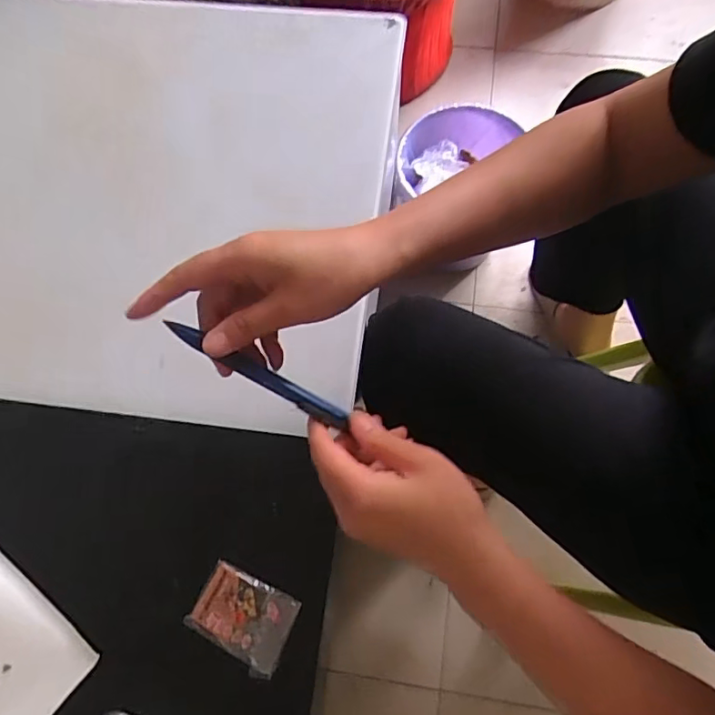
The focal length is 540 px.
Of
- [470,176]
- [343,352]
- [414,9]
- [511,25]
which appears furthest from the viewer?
[511,25]

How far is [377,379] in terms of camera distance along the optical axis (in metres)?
0.502

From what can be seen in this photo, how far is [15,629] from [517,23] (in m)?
1.545

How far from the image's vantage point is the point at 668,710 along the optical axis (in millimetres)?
290

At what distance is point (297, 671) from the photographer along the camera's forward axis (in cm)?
42.9

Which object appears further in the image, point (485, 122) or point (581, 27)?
point (581, 27)

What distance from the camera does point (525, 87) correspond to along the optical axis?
120.4 centimetres

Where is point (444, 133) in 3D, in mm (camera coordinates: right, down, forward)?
(144, -371, 894)

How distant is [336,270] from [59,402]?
1.087 feet

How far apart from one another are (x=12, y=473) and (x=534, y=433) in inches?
17.96

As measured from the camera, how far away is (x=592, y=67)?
1.184 m

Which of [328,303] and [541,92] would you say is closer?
[328,303]

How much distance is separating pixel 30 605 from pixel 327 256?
1.221 ft

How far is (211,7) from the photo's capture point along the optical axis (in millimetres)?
654

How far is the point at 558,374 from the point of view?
1.600 ft

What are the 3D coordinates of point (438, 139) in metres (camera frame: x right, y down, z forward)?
(0.133, -0.361, 0.895)

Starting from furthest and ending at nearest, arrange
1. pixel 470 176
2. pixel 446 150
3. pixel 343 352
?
pixel 446 150, pixel 343 352, pixel 470 176

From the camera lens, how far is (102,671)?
41.4 cm

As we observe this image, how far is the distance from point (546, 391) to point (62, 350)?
0.447 metres

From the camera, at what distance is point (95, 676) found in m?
0.411

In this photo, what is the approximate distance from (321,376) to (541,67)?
3.484ft

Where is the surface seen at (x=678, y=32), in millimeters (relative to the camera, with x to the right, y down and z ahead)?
(703, -713, 1185)
